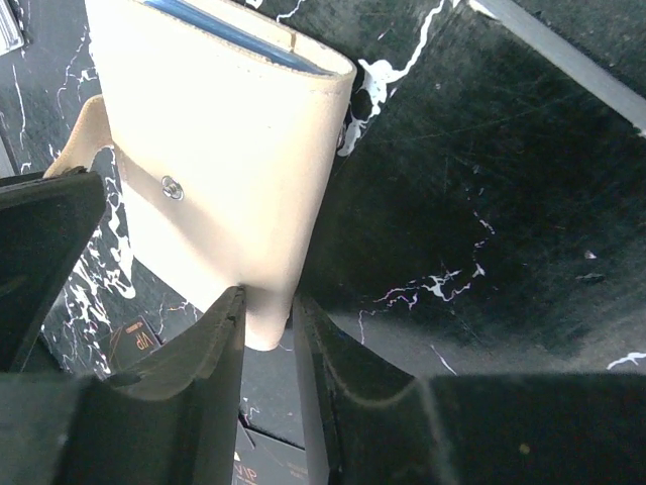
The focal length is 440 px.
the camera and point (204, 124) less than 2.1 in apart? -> nope
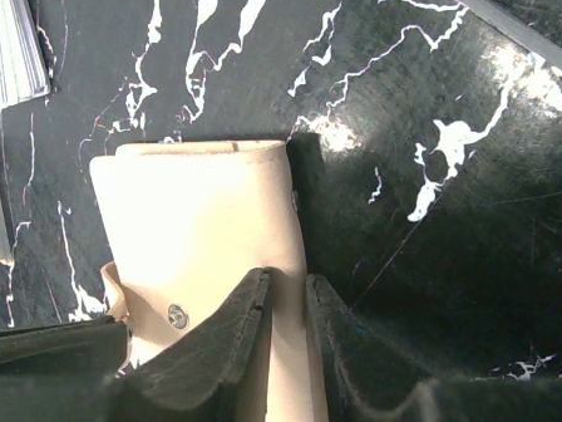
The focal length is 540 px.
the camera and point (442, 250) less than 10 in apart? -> yep
